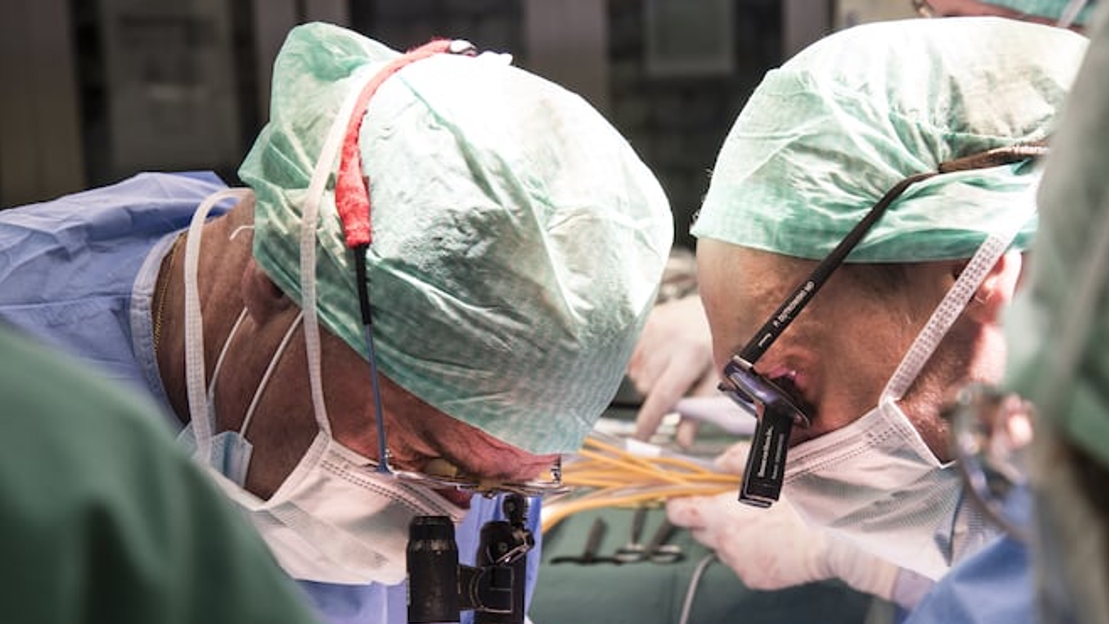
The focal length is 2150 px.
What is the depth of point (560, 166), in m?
1.09
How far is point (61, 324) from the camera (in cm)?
115.3
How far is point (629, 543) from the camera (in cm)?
157.1
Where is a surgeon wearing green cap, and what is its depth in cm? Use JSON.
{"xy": [865, 388], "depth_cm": 112.0}
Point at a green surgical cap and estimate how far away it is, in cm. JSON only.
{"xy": [469, 233], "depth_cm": 106.8}
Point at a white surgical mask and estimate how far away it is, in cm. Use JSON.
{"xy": [326, 478], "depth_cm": 114.0}
